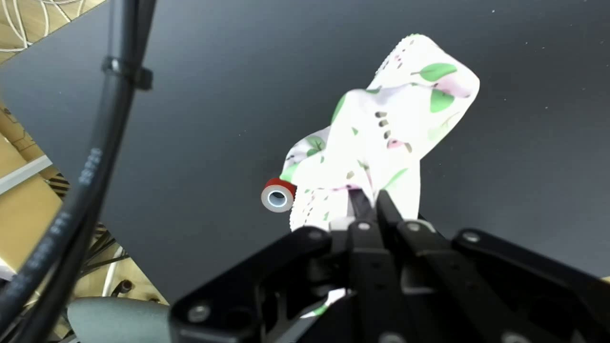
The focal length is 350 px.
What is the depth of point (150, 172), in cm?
58.5
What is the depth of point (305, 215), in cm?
19.5
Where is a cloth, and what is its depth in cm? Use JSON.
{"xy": [394, 117], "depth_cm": 17.5}
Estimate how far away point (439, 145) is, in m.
0.51
